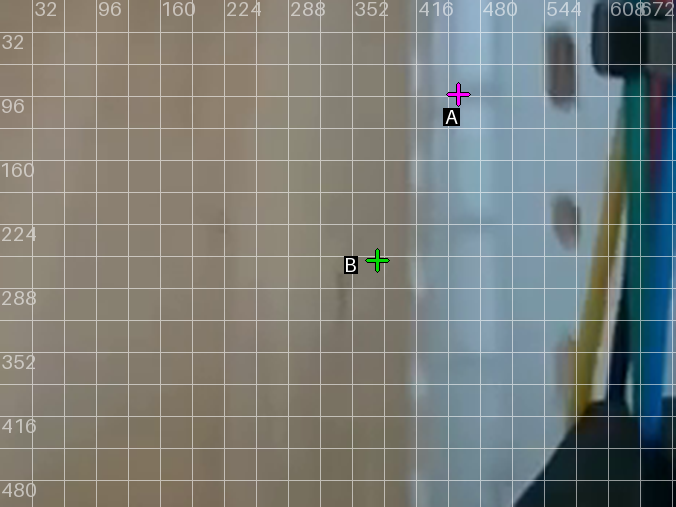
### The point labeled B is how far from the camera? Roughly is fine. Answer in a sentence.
The range from the camera to the point labeled B is 5 in.

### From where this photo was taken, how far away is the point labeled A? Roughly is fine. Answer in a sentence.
The point labeled A is at a depth of 6 in.

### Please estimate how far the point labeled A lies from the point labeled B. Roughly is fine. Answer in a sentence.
The distance of the point labeled A from the point labeled B is about 1 in.

